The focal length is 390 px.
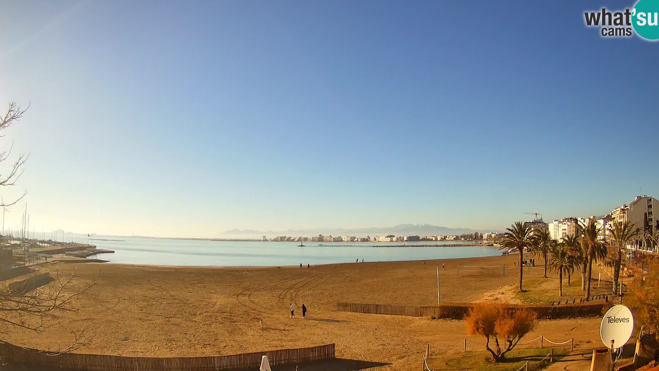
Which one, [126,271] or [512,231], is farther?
[126,271]

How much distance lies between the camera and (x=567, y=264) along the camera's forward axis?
40.1 metres

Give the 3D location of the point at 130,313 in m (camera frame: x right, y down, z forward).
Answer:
(-18.22, 11.70, 36.20)

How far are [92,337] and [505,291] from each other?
40450 millimetres

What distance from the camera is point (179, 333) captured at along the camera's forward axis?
96.5ft

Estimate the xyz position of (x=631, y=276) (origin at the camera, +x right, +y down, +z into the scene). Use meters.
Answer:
(33.08, 9.99, 42.47)

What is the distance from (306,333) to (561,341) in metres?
16.9

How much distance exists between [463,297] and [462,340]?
2035 centimetres

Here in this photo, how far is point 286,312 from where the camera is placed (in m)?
37.3

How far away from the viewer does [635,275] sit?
72.0ft

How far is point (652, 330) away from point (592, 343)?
12.3 ft

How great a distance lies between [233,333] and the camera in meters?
29.4

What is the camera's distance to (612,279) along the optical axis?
43.9m

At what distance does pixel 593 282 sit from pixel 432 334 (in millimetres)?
26758

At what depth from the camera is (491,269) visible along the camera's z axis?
76713mm

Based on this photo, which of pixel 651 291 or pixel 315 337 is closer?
pixel 651 291

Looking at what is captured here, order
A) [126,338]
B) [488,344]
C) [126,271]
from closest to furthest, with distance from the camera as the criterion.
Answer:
[488,344] → [126,338] → [126,271]

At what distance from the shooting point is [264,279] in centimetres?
6430

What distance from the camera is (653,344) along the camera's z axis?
1531 centimetres

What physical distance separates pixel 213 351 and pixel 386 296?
2639 cm

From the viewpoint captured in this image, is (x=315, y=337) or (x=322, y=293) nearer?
(x=315, y=337)

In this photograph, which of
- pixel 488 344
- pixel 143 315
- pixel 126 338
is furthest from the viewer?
pixel 143 315
